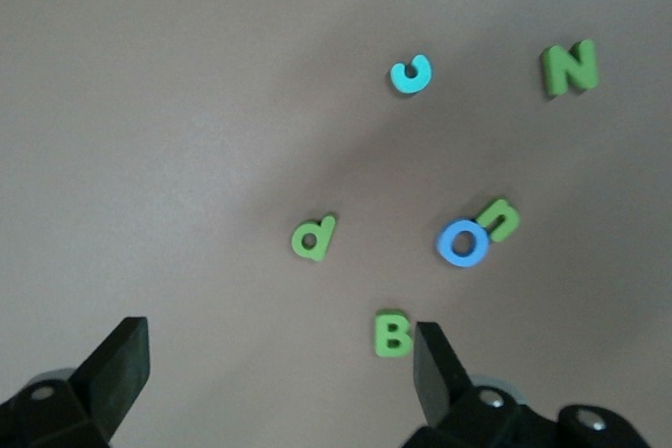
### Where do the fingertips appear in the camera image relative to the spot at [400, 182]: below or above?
Below.

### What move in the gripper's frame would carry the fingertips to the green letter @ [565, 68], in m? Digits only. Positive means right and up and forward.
(+0.177, +0.119, +0.141)

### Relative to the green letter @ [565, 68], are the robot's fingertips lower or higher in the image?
Lower.

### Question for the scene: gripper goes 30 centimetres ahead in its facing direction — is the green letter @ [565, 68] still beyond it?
Nope.

